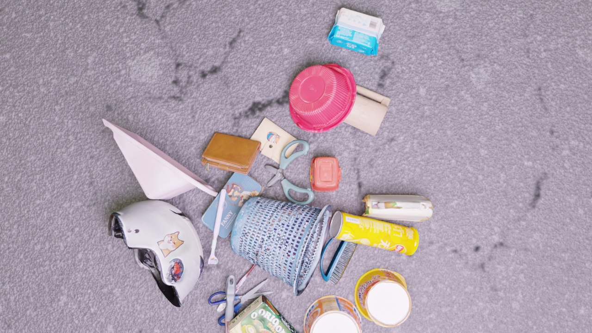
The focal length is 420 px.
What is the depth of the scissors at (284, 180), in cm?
108.8
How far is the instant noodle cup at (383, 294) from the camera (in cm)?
104.5
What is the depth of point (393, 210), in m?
1.001
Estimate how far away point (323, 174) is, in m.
1.054
